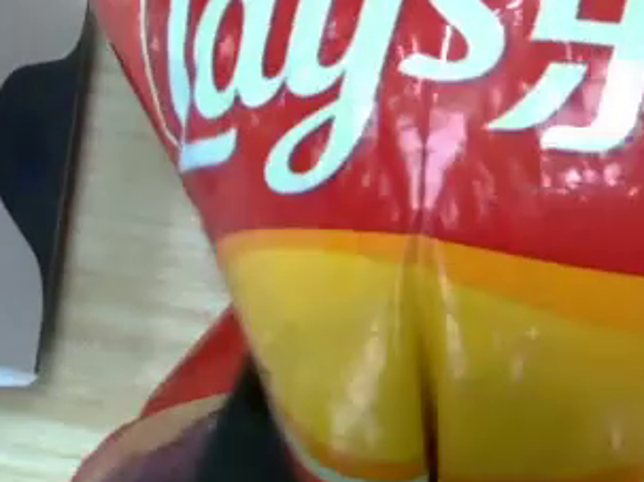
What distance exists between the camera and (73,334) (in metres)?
0.173

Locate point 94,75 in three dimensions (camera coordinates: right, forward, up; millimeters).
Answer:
(-56, 184, 41)

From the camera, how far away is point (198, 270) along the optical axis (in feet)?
0.558

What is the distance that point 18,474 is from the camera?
17.1 centimetres

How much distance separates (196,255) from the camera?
0.171 meters

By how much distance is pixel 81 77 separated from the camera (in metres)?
0.181

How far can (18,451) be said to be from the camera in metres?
0.172

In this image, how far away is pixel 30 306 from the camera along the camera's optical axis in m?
0.168

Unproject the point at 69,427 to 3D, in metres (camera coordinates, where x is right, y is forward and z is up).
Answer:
(-0.057, 0.170, -0.043)

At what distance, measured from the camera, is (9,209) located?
6.26 inches

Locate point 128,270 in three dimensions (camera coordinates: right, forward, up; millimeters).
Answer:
(-45, 173, -7)

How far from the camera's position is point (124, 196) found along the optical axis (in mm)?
176
